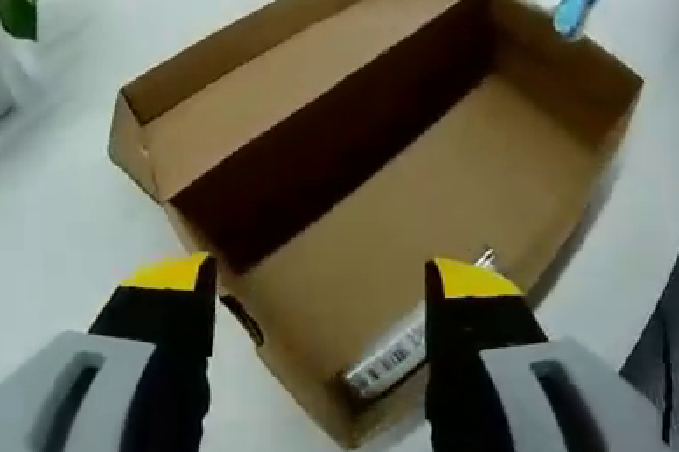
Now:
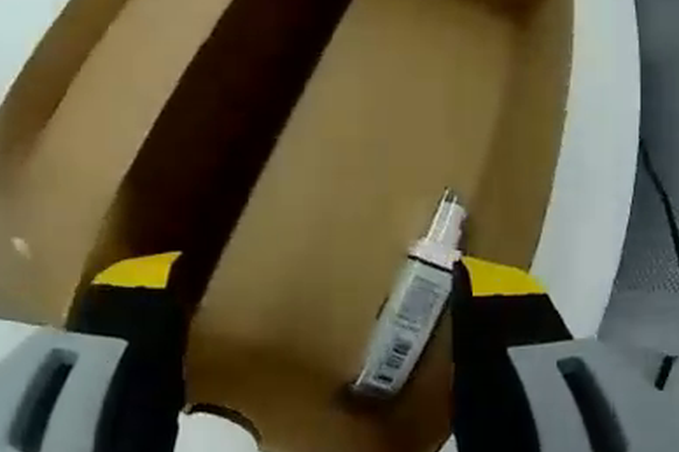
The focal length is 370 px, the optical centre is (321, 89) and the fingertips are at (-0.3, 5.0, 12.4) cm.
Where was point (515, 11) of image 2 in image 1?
[590, 137]
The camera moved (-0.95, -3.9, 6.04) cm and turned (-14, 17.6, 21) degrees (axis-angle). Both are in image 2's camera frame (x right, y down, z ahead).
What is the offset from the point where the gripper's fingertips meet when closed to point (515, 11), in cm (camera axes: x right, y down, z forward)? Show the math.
Match in image 1: (590, 137)
Lens distortion: too large to triangulate
Estimated depth ≈ 24.8 cm
Right of the camera ≈ 14.7 cm
Down from the camera ≈ -5.9 cm
Offset = (right, down, depth) - fingertips = (14.7, -5.9, 24.8) - (-0.3, 5.0, 12.4) = (15.0, -10.9, 12.4) cm
Between the fingers? no
